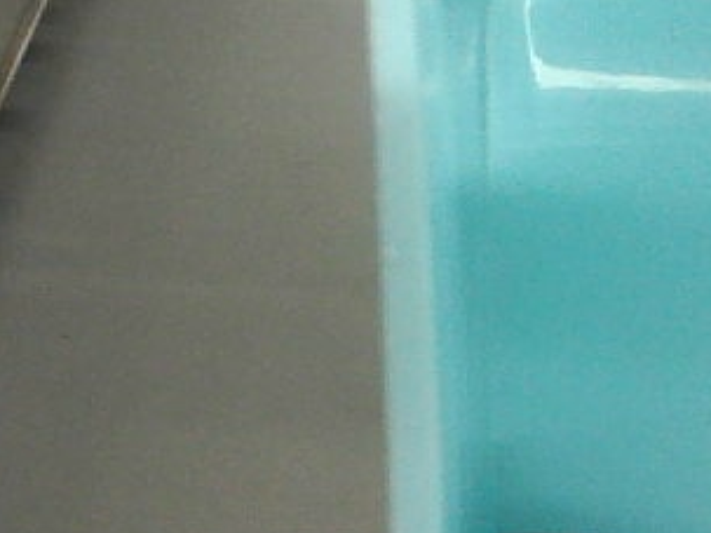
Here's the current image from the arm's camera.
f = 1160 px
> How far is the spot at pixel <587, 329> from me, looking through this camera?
22.4 centimetres or so.
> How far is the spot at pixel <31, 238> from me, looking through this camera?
160.1 centimetres or so.
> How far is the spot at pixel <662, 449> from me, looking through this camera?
21.1 centimetres or so.
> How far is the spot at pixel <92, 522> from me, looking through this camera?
132.6 centimetres or so.
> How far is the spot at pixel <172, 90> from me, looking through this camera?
177.2 centimetres or so.
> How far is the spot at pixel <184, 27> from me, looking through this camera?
188.3 centimetres or so.
